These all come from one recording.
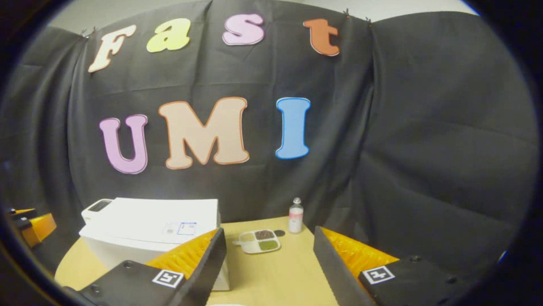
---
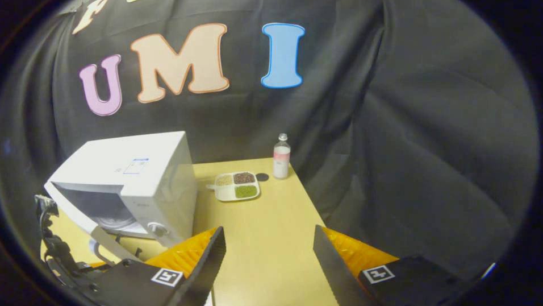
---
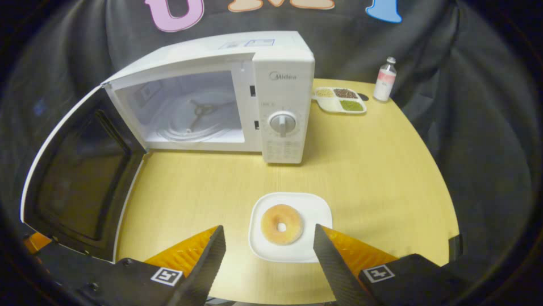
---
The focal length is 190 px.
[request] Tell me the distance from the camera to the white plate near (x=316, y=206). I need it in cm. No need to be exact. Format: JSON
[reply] {"value_cm": 32}
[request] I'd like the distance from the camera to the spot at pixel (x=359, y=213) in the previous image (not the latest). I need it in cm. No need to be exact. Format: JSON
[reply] {"value_cm": 83}
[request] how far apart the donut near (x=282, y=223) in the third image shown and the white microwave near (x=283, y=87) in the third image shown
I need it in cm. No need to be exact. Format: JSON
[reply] {"value_cm": 25}
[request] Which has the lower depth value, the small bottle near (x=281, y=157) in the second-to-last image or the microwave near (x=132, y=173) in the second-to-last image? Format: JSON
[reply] {"value": "microwave"}
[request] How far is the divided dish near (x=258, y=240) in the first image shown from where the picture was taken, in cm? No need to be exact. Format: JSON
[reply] {"value_cm": 67}
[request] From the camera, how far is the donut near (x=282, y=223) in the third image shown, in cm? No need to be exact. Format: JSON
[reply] {"value_cm": 29}
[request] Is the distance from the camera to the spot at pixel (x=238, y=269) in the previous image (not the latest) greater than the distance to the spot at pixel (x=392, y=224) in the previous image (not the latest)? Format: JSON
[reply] {"value": false}
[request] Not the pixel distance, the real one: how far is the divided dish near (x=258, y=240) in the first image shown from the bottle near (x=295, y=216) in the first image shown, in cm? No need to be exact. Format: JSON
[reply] {"value_cm": 19}
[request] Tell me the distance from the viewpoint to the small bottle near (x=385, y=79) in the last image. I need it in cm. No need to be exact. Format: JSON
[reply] {"value_cm": 47}
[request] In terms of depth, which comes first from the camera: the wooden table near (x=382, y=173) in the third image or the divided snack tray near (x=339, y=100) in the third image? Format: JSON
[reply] {"value": "wooden table"}
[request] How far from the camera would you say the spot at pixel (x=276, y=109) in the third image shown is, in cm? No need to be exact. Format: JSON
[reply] {"value_cm": 27}
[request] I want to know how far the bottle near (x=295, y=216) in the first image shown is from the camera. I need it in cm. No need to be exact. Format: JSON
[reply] {"value_cm": 70}
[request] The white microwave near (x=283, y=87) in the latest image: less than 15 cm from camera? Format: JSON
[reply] {"value": false}
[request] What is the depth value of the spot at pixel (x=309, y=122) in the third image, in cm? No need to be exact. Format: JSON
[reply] {"value_cm": 49}
